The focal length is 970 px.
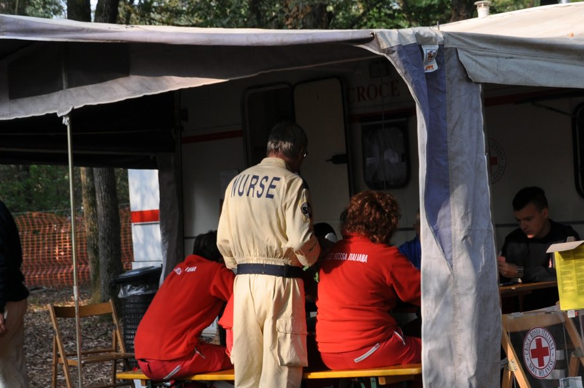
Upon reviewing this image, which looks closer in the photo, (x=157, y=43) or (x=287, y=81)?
(x=157, y=43)

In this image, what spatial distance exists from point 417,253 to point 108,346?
6.13 metres

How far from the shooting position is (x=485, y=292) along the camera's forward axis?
4.29m

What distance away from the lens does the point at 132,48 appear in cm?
552

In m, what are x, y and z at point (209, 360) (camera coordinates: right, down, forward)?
(-0.51, 1.03, 6.02)

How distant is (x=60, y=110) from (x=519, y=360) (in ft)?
10.1

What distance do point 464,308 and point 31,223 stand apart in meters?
18.7

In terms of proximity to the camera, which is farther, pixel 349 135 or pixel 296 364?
pixel 349 135

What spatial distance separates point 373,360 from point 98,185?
8.48 m

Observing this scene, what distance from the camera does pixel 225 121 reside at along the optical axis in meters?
8.30

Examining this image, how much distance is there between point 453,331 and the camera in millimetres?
4291

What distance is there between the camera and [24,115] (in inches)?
240

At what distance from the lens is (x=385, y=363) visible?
533cm

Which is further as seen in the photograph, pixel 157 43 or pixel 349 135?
pixel 349 135

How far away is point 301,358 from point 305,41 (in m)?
1.86

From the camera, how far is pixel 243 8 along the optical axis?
56.2ft

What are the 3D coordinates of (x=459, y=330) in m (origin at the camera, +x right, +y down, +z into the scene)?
(0.75, 0.61, 4.29)

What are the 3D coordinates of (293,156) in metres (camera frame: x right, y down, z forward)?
(0.01, -0.21, 5.64)

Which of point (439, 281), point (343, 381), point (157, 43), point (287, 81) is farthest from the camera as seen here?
point (287, 81)

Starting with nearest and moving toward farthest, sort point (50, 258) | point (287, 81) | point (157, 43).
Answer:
point (157, 43), point (287, 81), point (50, 258)

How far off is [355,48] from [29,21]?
1.94 meters

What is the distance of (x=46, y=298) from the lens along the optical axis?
1780 centimetres

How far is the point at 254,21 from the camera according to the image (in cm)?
1596
